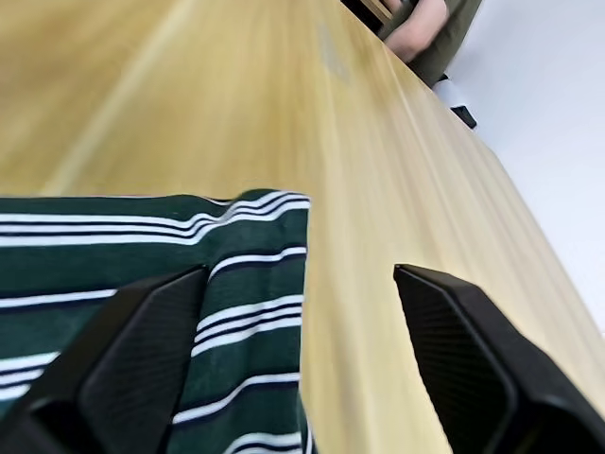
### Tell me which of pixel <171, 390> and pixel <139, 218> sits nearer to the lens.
From the camera's viewpoint, the closer of pixel <171, 390> and pixel <139, 218> is pixel <171, 390>.

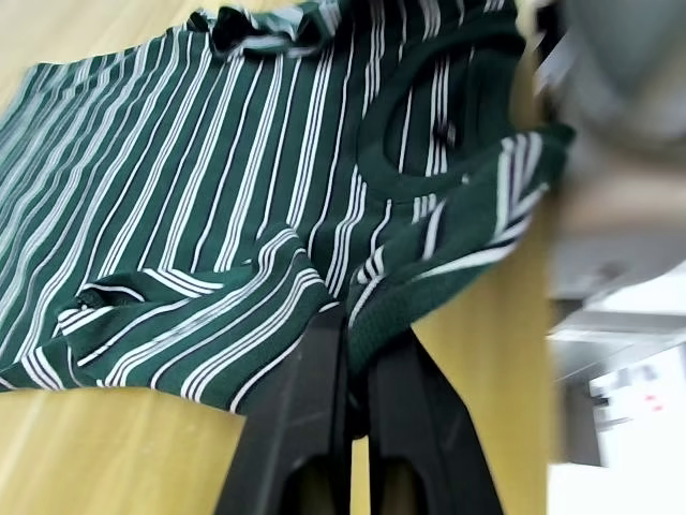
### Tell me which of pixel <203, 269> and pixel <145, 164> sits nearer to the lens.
From the camera's viewpoint, the closer of pixel <203, 269> and pixel <145, 164> is pixel <203, 269>.

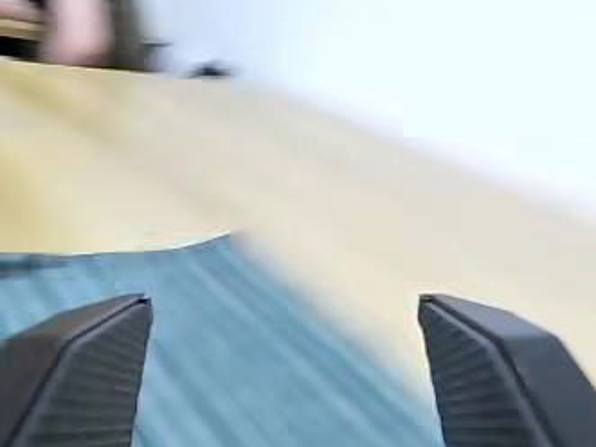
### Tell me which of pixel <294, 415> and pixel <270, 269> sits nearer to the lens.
From the camera's viewpoint, the closer of pixel <294, 415> and pixel <270, 269> is pixel <294, 415>.

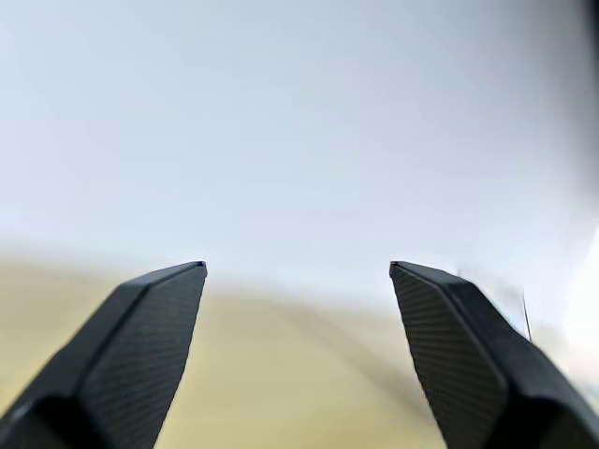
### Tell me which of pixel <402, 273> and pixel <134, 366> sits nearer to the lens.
From the camera's viewpoint, the closer of pixel <402, 273> and pixel <134, 366> is pixel <134, 366>.

